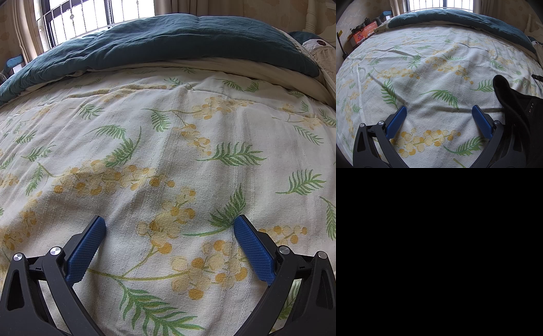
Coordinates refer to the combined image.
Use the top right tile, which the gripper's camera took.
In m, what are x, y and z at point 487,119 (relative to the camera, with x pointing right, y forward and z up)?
(0.053, 0.069, -0.039)

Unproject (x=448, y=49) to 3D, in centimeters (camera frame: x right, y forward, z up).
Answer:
(2.4, 18.9, 8.6)

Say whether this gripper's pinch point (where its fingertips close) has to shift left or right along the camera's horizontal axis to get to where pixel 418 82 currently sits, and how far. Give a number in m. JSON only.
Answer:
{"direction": "left", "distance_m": 0.034}

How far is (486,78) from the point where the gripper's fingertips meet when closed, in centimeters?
10.1

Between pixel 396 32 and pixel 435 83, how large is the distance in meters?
0.46

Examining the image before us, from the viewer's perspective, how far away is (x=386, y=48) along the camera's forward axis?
226 mm

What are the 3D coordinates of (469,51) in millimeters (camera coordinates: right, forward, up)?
(80, 188, 85)

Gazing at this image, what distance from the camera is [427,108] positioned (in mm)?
100

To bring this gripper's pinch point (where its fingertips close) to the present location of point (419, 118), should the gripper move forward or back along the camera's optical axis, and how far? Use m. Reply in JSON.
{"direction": "back", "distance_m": 0.039}

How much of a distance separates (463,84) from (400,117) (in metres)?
0.10

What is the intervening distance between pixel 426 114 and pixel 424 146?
42 millimetres

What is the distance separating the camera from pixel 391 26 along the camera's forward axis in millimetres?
454

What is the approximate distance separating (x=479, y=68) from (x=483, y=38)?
0.812ft

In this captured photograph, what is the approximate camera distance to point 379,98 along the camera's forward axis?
10.5cm

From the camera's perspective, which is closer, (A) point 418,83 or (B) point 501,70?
(A) point 418,83

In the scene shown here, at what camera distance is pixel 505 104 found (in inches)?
3.64

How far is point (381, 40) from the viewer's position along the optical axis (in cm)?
31.6

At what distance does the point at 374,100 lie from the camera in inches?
4.02

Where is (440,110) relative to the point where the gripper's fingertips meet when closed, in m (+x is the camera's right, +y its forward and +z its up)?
(0.002, -0.033, 0.000)

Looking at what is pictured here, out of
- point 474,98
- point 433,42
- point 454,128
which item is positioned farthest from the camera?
point 433,42

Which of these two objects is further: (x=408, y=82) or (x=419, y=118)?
(x=408, y=82)

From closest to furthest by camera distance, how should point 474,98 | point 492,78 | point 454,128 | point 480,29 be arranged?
point 454,128, point 474,98, point 492,78, point 480,29

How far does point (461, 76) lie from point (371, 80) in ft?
0.63

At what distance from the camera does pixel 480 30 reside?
36.3cm

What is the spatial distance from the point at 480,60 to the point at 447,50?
0.09 m

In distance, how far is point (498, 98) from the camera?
0.344ft

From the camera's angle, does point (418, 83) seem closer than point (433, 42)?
Yes
